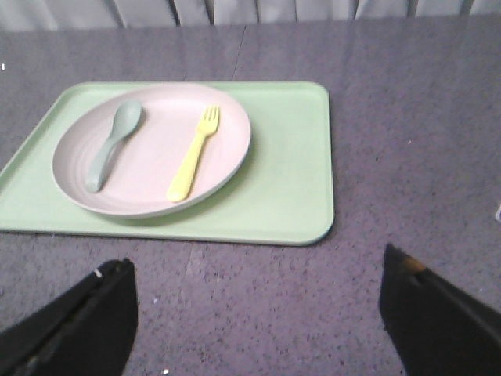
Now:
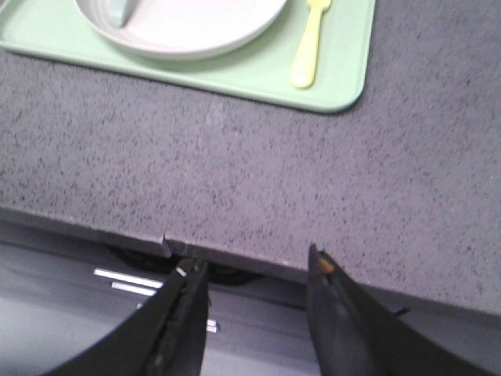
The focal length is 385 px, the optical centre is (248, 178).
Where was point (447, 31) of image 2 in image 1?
[402, 150]
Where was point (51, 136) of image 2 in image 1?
hidden
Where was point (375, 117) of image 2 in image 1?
[352, 241]
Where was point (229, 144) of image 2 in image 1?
[212, 292]
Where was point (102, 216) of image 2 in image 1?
out of view
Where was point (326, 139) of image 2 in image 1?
[309, 271]
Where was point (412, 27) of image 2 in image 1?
[369, 151]
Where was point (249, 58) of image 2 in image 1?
[223, 201]
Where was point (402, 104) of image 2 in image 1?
[375, 225]
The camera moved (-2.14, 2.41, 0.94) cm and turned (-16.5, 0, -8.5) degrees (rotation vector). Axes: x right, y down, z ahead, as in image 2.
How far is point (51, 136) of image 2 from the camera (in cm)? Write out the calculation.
Match in image 1: hidden, so can't triangulate
Depth by eye ≈ 34.3 cm
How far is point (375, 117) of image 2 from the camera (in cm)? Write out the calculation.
Match in image 1: (352, 241)
Lens distortion: small
Without the rotation = (352, 241) rotated by (16.5, 0, 8.5) degrees = (349, 144)
Shift in y = 144 - 117 = 27 px
Pixels from centre = 144 - 178 = -34 px
Depth = (focal length × move down - pixels from centre × move ahead) / shift = (385 × 2.41 - (-34) × 0.94) / 27 = (927.85 - (-31.96)) / 27 = 959.81 / 27 = 35.5 cm
